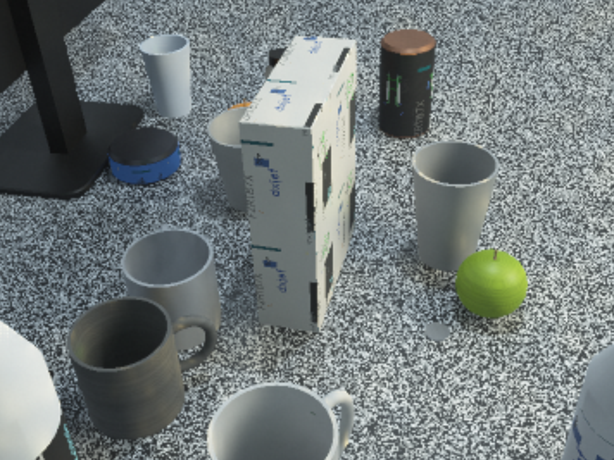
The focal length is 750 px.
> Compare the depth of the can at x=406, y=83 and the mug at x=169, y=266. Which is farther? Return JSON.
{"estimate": "can"}
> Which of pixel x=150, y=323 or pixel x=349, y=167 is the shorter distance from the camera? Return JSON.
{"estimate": "pixel x=150, y=323"}
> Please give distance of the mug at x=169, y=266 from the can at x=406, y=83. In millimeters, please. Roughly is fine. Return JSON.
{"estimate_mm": 376}
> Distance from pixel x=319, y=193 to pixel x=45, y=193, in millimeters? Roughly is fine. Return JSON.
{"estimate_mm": 407}
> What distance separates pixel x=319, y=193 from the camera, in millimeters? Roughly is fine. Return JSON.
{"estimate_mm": 614}
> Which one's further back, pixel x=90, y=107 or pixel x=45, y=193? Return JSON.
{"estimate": "pixel x=90, y=107"}
